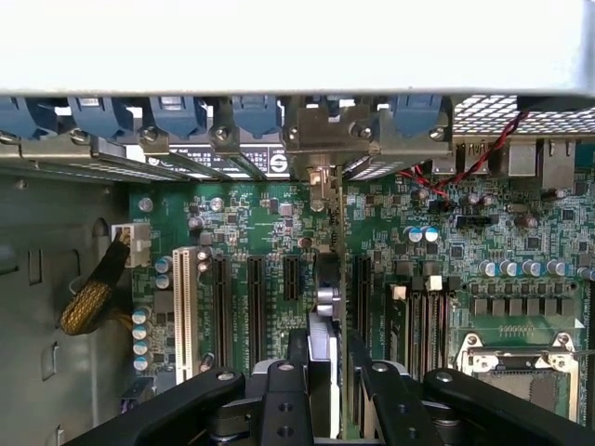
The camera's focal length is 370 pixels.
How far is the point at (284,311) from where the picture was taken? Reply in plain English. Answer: The point at (284,311) sits 21.8cm from the camera.
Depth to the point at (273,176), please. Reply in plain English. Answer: In this image, the depth of the point at (273,176) is roughly 20.2cm.
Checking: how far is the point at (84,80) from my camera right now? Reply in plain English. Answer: The depth of the point at (84,80) is 6.1cm.
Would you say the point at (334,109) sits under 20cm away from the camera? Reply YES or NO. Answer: YES
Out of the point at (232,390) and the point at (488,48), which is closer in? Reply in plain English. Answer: Between the point at (232,390) and the point at (488,48), the one more in the foreground is the point at (488,48).
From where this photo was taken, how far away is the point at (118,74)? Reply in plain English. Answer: The point at (118,74) has a depth from the camera of 6.1cm.
